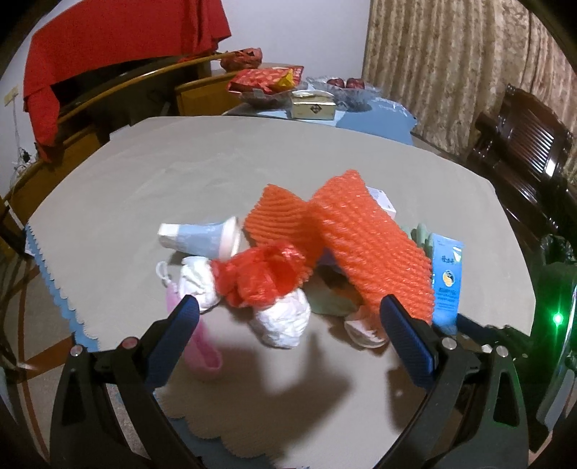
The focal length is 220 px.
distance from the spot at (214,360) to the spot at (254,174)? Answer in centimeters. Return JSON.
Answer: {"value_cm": 29.8}
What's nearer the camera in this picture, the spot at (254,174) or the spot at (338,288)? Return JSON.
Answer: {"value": "spot at (338,288)"}
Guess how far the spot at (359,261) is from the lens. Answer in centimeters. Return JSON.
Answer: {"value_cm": 14.2}
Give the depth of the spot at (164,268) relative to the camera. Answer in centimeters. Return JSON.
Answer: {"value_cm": 23.5}
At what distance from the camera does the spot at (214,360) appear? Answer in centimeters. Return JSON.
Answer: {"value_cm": 14.0}
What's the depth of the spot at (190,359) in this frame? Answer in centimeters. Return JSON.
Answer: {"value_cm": 14.2}
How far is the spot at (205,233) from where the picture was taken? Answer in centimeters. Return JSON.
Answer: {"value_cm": 20.2}
